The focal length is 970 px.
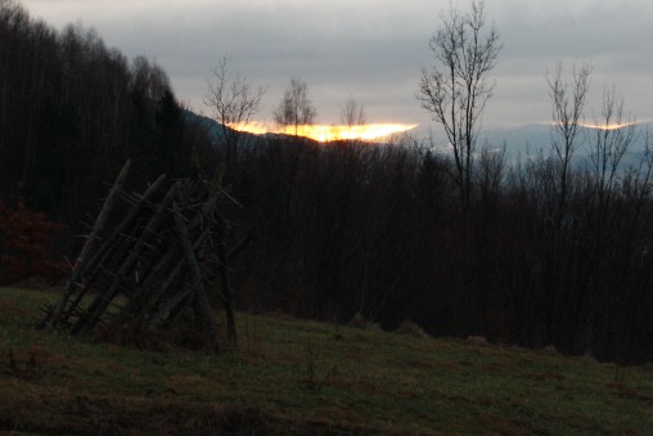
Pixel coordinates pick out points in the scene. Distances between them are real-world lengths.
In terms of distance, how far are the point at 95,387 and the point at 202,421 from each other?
5.17 feet

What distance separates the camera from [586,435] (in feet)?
44.5

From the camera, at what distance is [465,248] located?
4770 centimetres

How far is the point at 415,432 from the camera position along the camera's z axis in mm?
12491

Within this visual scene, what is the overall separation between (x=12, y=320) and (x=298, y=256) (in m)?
37.2

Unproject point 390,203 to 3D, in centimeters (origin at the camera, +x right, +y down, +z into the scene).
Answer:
(363, -80, 5513)

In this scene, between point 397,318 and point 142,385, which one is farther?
point 397,318

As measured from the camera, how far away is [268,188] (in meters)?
64.0

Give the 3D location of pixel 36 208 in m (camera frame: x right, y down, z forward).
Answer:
(-18.08, -0.64, 63.69)

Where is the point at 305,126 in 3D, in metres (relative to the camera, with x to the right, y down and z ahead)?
(-1.55, -6.92, 74.03)

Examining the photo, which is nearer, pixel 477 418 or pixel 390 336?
pixel 477 418

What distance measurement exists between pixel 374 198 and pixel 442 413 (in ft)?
136

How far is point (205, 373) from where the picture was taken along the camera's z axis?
14312 mm

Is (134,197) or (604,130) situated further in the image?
(604,130)

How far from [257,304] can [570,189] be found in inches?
601

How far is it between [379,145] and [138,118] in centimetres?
1897

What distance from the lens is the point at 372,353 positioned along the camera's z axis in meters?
19.5

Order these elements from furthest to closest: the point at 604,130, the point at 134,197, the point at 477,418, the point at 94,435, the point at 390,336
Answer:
the point at 604,130 → the point at 390,336 → the point at 134,197 → the point at 477,418 → the point at 94,435

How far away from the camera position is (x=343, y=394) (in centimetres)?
1401

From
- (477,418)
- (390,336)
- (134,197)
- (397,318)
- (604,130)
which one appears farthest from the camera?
(397,318)

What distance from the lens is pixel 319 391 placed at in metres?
14.0

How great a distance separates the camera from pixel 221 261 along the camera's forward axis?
16.6 metres

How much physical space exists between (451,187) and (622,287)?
14.3 metres
